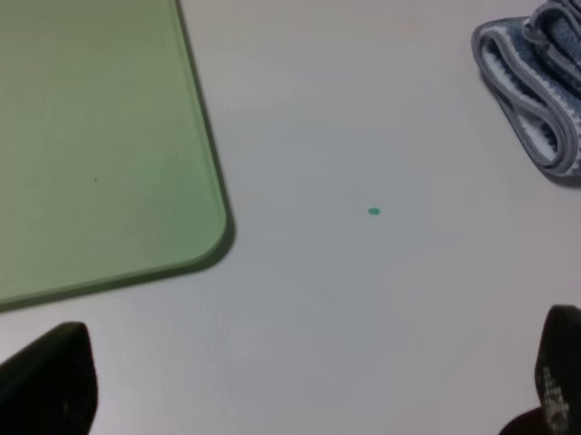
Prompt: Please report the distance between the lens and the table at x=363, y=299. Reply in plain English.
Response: Measured from the camera, the table at x=363, y=299 is 36.9 cm away.

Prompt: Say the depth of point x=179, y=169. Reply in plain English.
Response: The distance from the camera to point x=179, y=169 is 40.7 cm.

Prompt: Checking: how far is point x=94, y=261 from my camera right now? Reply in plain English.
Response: From the viewpoint of this photo, point x=94, y=261 is 36.5 cm away.

